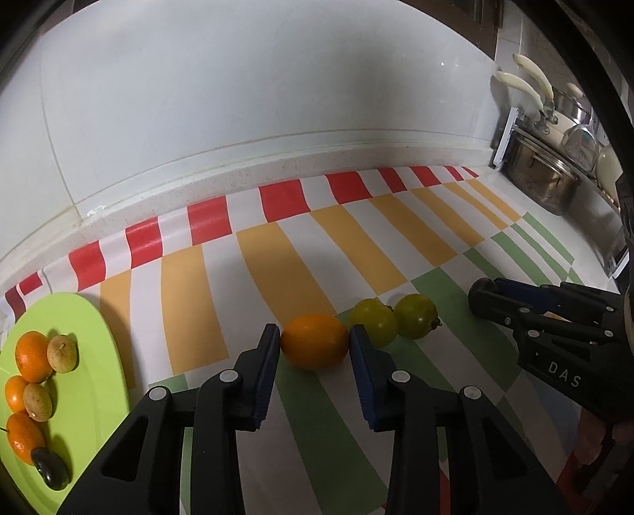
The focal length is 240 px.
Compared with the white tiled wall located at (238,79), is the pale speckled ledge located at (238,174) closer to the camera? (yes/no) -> No.
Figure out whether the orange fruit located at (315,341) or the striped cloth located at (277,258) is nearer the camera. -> The orange fruit.
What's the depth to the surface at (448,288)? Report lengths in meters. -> Roughly 0.18 meters.
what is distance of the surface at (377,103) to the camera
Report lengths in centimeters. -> Roughly 23 centimeters.
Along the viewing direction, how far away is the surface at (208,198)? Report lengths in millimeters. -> Roughly 204 millimeters.
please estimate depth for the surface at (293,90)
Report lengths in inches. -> Roughly 7 inches.
